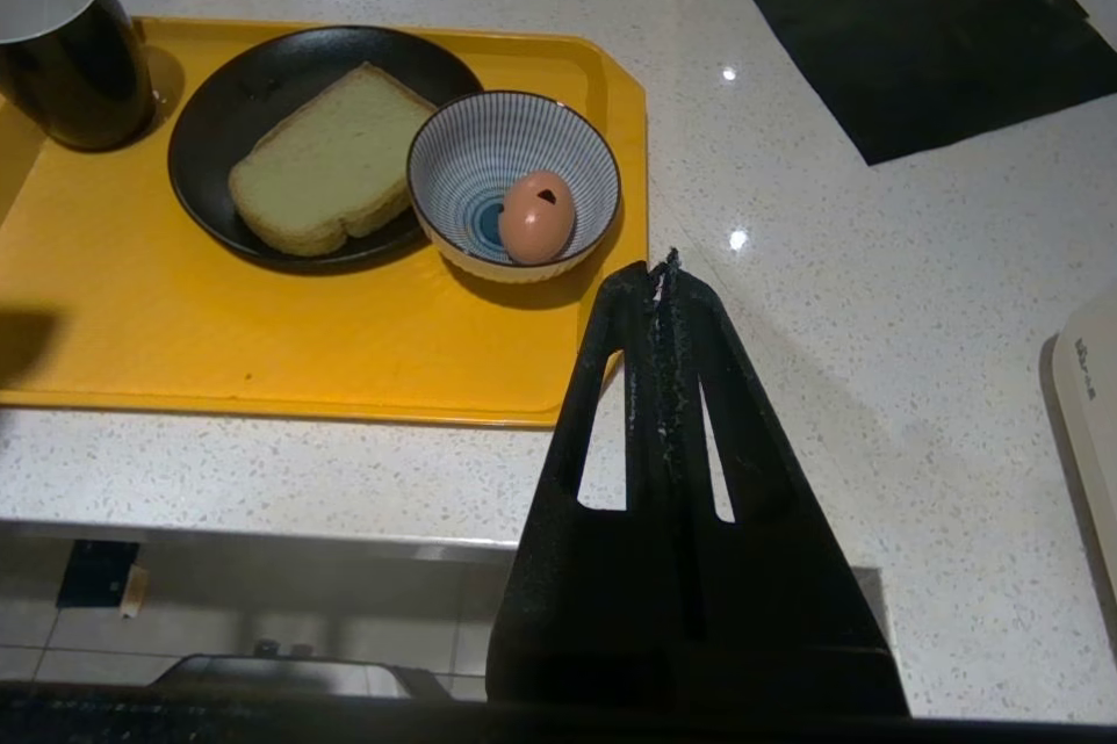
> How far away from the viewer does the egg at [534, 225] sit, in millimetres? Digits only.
402
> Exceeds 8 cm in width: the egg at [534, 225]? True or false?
false
